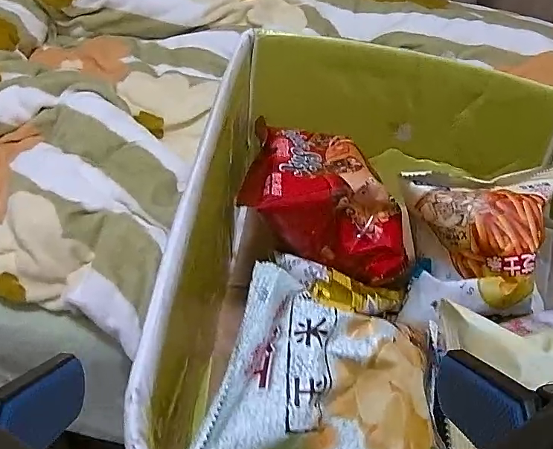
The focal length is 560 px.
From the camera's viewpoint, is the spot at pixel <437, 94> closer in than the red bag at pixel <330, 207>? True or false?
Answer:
False.
